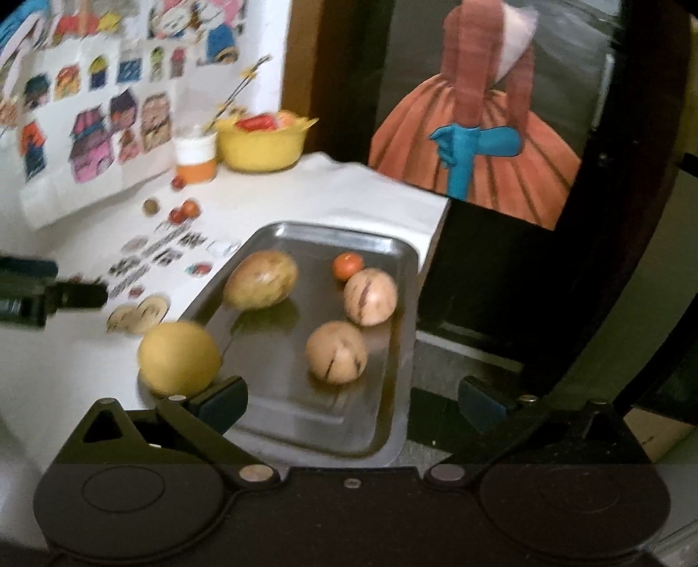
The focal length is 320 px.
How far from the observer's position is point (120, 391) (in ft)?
0.685

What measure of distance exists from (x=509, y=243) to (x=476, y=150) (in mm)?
308

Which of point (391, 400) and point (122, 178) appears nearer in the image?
point (391, 400)

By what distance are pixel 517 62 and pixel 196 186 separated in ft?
2.743

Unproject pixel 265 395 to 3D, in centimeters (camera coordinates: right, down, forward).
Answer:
(-6.5, 7.1, 23.3)

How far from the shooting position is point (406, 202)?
571 mm

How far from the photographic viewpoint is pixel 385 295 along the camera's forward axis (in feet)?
0.933

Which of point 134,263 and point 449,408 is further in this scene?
point 449,408

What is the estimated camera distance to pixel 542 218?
0.837 meters

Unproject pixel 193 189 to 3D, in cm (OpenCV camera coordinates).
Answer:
(-28.9, -20.4, 52.1)

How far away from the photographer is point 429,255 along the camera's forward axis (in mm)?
439

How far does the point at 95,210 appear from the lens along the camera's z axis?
0.388 meters

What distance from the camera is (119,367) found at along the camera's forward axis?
22.6 cm

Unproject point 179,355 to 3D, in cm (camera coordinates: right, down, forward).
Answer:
(-11.6, 3.6, 19.6)

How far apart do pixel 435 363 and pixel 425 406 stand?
19.5cm

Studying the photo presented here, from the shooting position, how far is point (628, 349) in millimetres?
502

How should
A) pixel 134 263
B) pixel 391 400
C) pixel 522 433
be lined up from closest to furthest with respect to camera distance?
pixel 522 433 → pixel 391 400 → pixel 134 263

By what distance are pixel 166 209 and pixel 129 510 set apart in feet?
1.736

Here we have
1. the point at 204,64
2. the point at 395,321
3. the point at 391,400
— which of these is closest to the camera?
the point at 391,400

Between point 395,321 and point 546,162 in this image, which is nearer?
point 395,321

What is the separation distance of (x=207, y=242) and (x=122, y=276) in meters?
0.122

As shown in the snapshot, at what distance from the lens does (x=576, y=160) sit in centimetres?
69.6

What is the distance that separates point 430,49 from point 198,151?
0.647m
